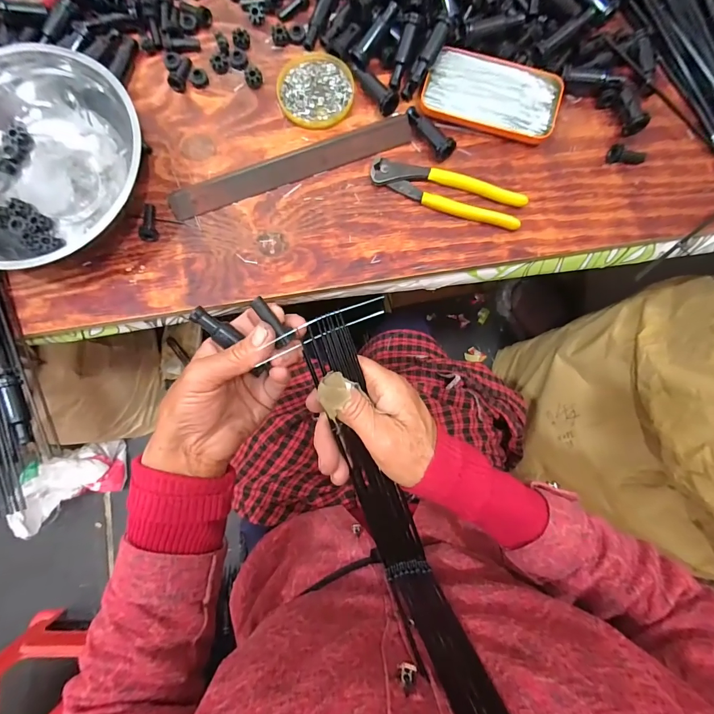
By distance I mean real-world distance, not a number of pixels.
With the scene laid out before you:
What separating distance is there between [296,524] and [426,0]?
0.611 m

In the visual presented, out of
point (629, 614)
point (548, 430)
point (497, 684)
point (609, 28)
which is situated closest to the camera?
point (497, 684)

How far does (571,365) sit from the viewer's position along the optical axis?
2.517 feet

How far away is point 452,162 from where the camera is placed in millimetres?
421

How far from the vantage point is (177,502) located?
277 mm

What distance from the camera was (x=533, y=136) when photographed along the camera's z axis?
0.417 meters

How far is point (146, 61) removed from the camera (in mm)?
438

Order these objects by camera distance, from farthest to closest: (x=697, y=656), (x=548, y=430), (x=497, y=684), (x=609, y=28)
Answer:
(x=548, y=430) > (x=609, y=28) > (x=697, y=656) > (x=497, y=684)

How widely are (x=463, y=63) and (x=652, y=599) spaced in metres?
0.525

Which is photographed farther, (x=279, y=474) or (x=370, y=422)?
(x=279, y=474)

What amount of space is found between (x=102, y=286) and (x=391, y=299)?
0.858m

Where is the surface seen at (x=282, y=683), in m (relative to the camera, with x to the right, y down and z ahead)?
(-0.039, 0.172, 0.200)

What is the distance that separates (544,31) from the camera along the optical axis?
41.3cm

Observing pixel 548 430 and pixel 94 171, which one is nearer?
pixel 94 171

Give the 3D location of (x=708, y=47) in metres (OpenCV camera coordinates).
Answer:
(0.390, -0.344, 0.422)

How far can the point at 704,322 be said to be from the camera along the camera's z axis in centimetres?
52.3

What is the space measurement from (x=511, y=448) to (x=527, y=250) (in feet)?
1.054

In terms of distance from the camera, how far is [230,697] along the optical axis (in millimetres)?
205

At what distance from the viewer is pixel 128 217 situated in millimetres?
414

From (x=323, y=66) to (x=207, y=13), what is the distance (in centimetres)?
14.5

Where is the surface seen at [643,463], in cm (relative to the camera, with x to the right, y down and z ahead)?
(52.1, 19.3, 69.1)

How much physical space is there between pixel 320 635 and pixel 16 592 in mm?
1766

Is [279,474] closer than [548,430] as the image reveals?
Yes
